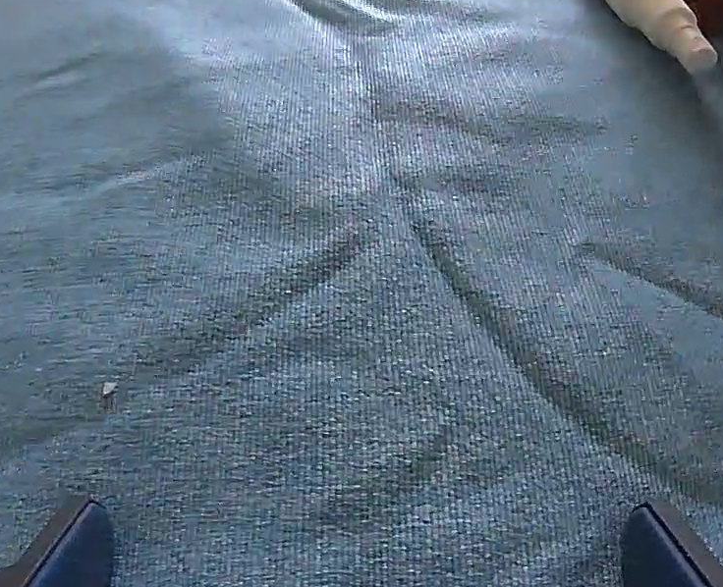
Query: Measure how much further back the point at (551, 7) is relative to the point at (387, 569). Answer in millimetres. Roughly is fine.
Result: about 117 mm
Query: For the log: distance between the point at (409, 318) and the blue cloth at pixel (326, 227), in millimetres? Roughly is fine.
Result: about 33 mm
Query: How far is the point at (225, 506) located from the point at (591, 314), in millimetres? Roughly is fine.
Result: about 93 mm
